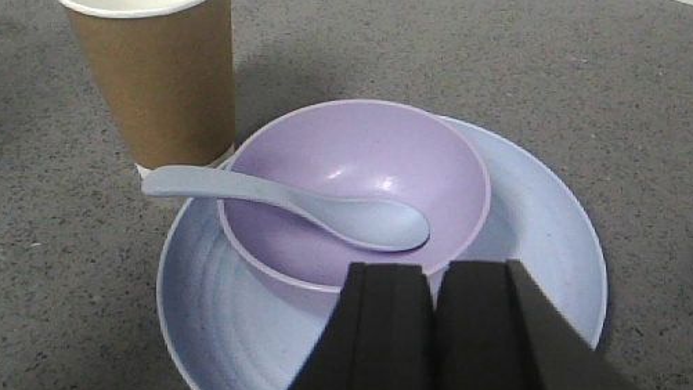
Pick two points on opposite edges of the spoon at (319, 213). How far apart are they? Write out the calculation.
Real size: about 15.3 cm
Edges: (143, 182), (429, 233)
Apparent size = sqrt((429 - 143)^2 + (233 - 182)^2) = 291 px
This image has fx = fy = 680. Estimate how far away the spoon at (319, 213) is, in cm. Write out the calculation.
Depth = focal length * real size / apparent size = 680 * 15.3 / 291 = 35.8 cm
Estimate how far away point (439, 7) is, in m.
0.608
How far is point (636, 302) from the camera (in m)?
0.374
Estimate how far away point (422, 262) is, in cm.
37.0
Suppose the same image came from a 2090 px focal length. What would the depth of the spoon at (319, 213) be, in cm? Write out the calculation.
Depth = focal length * real size / apparent size = 2090 * 15.3 / 291 = 109.9 cm
